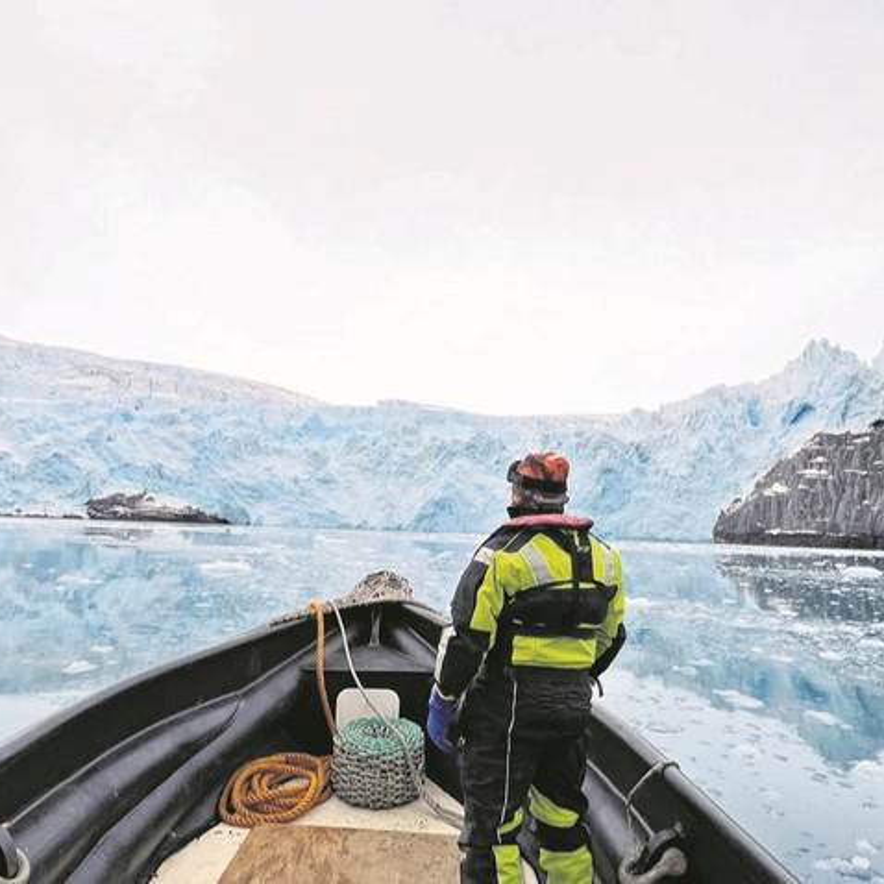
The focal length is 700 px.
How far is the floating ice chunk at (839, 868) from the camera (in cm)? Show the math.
Edges: (813, 870), (872, 870)
Physical span ≈ 34.7 cm
Span in pixels = 872 - 813 = 59 px
Depth = focal length * physical span / span in pixels = 700 * 34.7 / 59 = 411.7 cm
